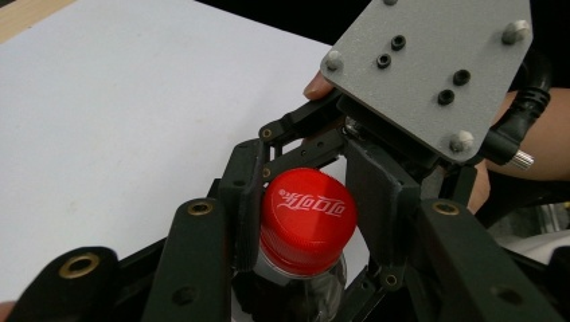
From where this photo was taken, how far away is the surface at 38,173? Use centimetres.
27.6 centimetres

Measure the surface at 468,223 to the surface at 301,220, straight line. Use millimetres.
44 millimetres

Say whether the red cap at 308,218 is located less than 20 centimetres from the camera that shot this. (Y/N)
Y

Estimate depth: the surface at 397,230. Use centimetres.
8.2 centimetres

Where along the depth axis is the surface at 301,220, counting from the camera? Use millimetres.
91 millimetres

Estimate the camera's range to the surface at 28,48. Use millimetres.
360 millimetres

